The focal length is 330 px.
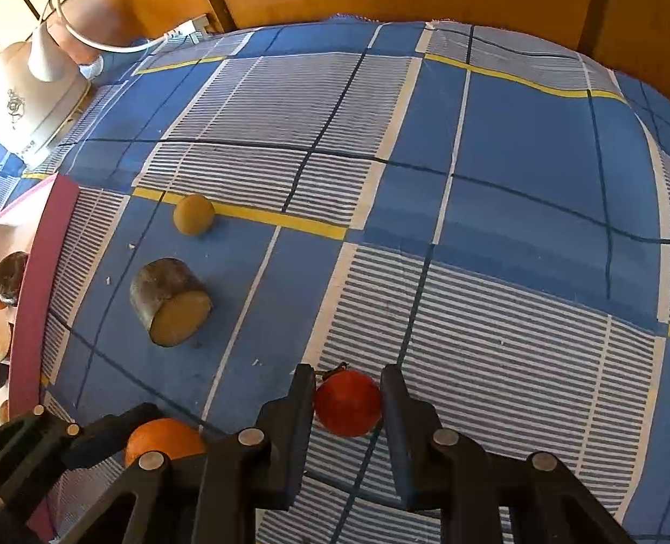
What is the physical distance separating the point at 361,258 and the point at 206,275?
83 mm

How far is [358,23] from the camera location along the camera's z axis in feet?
0.78

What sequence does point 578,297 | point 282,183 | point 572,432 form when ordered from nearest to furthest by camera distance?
point 572,432 → point 578,297 → point 282,183

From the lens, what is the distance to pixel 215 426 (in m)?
0.14

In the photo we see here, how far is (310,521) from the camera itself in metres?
0.11

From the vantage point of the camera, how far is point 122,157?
0.23m

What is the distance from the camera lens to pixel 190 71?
0.26 metres

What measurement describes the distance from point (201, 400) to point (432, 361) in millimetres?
109

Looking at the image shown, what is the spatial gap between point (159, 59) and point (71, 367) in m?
0.35

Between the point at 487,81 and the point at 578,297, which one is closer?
the point at 578,297

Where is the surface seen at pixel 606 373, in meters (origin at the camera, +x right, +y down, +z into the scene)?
(0.125, 0.046, 0.109)

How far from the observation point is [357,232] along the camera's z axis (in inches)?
6.25

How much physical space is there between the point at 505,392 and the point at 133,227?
0.24 m

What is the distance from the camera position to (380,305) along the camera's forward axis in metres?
0.14

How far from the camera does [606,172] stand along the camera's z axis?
0.466ft

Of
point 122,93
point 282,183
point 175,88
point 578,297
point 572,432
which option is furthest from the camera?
point 122,93

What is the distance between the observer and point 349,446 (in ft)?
0.40

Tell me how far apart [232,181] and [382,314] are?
0.12 m

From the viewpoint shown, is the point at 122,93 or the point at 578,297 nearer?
the point at 578,297

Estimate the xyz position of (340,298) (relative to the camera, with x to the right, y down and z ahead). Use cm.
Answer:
(0.3, 1.2, 14.9)

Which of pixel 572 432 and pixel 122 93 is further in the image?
pixel 122 93

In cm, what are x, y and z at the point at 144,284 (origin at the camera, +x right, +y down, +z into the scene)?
(-8.8, 0.5, 13.6)

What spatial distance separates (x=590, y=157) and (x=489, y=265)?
0.11 m
